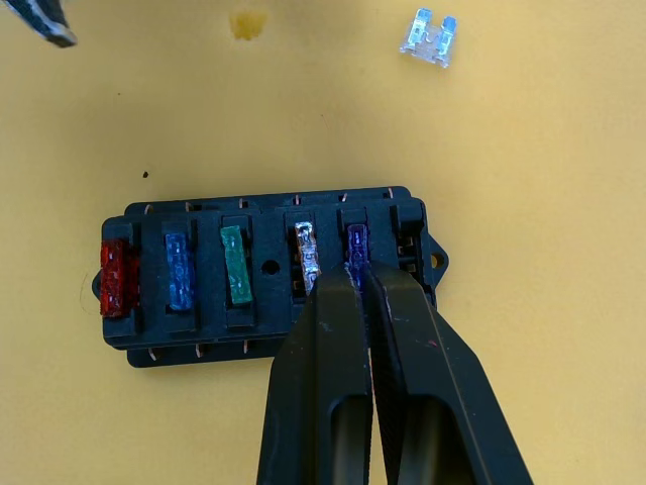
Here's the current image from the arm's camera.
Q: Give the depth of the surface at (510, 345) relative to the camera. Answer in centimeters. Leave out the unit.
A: 13.3
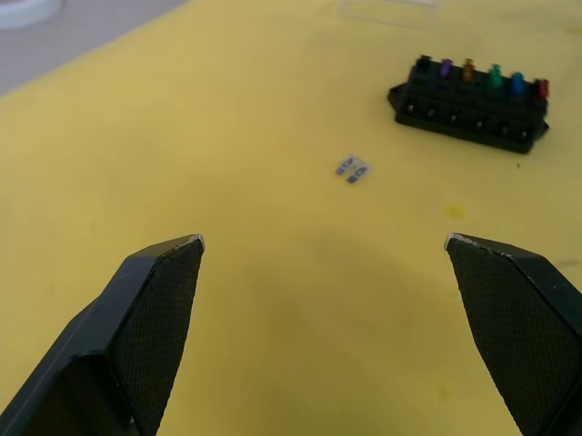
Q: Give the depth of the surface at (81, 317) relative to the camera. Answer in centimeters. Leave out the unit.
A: 6.2
